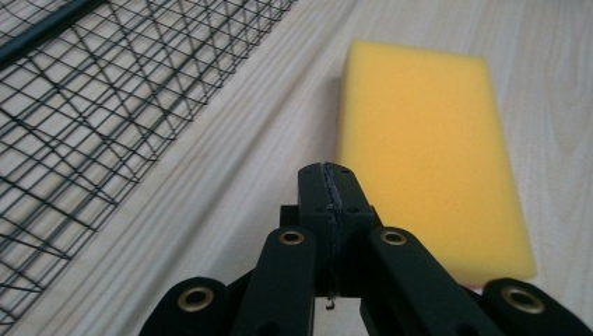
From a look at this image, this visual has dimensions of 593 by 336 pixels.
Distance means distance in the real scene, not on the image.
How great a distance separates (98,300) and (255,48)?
15.2cm

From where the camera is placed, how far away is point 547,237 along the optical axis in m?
0.143

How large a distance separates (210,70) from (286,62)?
0.147 ft

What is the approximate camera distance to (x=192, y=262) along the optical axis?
12.7cm

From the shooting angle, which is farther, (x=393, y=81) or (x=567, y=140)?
(x=567, y=140)

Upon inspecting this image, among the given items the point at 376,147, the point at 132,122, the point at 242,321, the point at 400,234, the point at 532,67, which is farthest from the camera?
the point at 532,67

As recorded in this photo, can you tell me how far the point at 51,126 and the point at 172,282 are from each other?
103 mm

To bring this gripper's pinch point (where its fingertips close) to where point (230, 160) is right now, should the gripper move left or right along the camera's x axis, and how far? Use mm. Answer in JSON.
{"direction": "left", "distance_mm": 42}

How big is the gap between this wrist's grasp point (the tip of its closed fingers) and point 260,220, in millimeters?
39

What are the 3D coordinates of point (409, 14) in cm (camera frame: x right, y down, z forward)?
(7.9, -10.8, 21.3)

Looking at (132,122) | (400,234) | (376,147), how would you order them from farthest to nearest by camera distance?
(132,122), (376,147), (400,234)

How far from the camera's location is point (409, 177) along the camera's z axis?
0.124 meters

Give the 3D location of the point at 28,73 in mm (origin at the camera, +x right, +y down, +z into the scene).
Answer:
(-148, -52, 166)

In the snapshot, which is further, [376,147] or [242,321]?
[376,147]

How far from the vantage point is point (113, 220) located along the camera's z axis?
0.133 metres

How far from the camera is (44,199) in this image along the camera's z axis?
5.27 inches

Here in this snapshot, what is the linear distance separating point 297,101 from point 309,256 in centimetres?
12.0

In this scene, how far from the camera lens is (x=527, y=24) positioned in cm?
21.6

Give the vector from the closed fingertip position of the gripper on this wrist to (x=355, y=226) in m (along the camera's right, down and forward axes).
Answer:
(0.005, 0.007, -0.037)

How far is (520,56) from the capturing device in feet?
0.655

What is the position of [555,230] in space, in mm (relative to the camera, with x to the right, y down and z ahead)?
(125, 30, 145)

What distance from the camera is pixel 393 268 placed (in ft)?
0.198

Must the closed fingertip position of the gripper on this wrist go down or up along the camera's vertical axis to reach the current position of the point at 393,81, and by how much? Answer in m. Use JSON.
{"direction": "up", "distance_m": 0.049}

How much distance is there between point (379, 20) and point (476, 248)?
16.6 cm

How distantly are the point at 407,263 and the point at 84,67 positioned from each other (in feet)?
0.638

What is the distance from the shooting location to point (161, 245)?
0.424 feet

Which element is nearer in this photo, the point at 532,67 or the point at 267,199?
the point at 267,199
